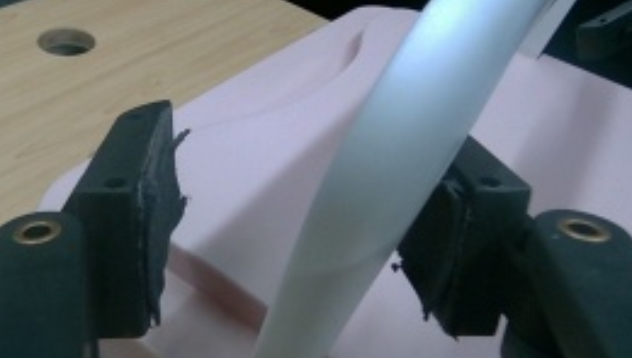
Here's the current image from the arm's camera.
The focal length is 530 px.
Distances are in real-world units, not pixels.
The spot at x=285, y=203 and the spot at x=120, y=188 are 7 cm apart.
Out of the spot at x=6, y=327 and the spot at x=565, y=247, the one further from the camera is the spot at x=565, y=247.
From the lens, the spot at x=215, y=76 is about 45 cm away.
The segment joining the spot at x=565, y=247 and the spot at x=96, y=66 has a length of 42 cm.
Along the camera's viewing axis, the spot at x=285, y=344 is 8 cm out.
